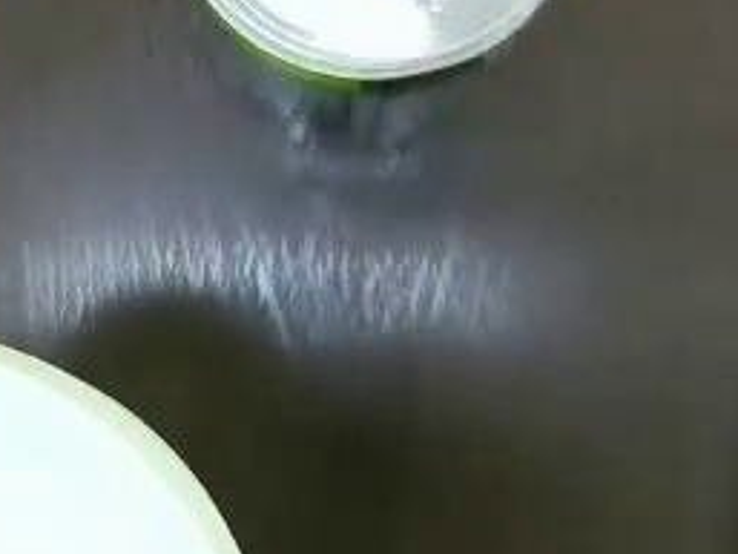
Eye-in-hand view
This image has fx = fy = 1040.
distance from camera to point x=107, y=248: 25.0 cm
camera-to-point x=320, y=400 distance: 25.1 cm
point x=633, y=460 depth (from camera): 25.2 cm
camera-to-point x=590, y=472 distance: 25.2 cm
